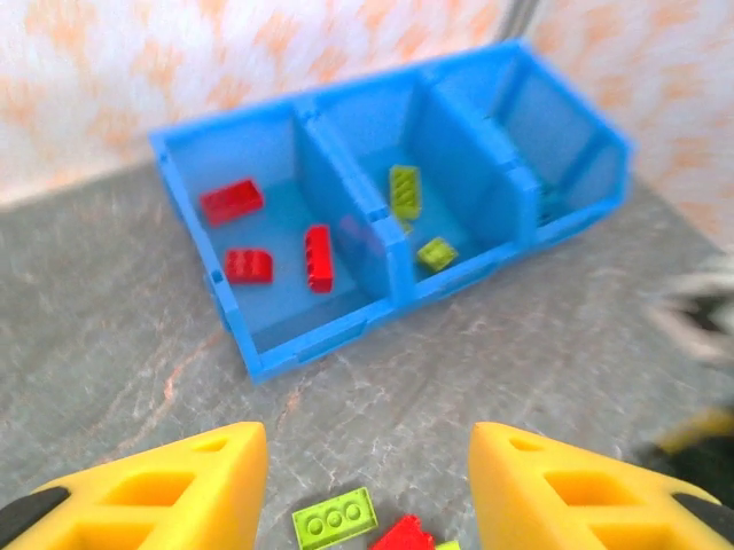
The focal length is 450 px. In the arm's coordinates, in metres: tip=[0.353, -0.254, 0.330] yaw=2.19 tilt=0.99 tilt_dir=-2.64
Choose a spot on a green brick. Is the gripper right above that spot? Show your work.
Green brick: pixel (335, 520)
Going straight down, the gripper lands at: (310, 512)
Offset right in the image: about 0.020 m
Offset up in the image: about -0.006 m
Image right, in the arm's axes = (cos(yaw), sin(yaw)) = (cos(2.19), sin(2.19)) = (-0.580, 0.814)
Image up, in the arm's axes = (-sin(yaw), cos(yaw)) = (-0.814, -0.580)
Move = offset right * image right + offset up * image up = 0.020 * (-0.580, 0.814) + (-0.006) * (-0.814, -0.580) = (-0.007, 0.020) m
Target = tip + move = (0.353, -0.254) + (-0.007, 0.020) = (0.346, -0.234) m
Distance to move = sqrt((-0.007)^2 + 0.020^2) = 0.021 m
Lined up (within 0.02 m)? 0.021 >= 0.02, so no
